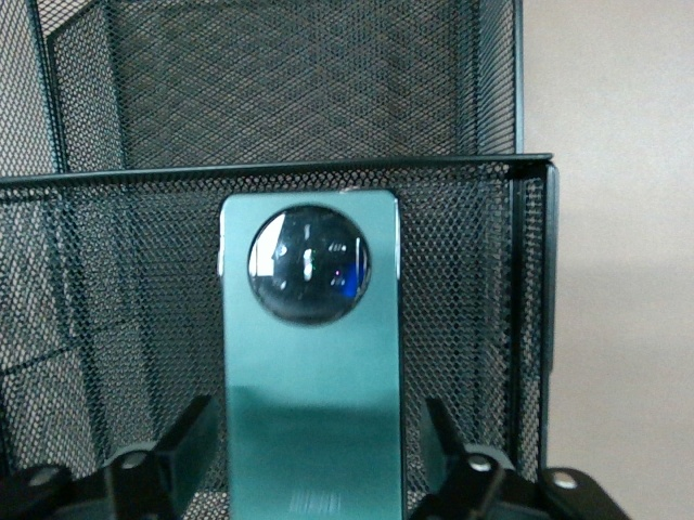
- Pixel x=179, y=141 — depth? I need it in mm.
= 295
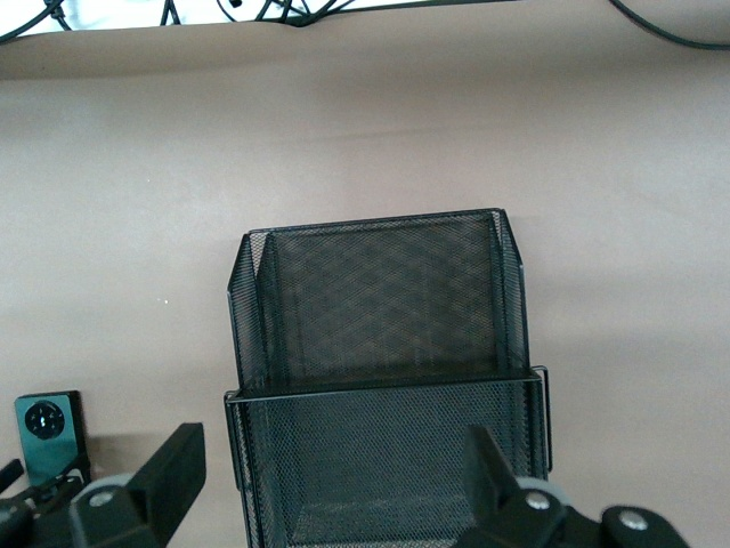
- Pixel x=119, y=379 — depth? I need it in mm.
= 517
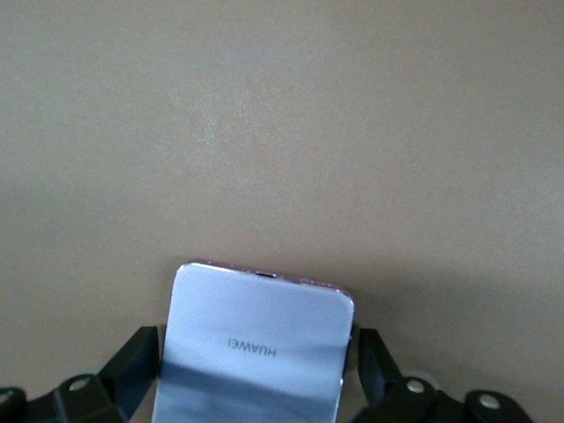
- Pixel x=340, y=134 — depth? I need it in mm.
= 152
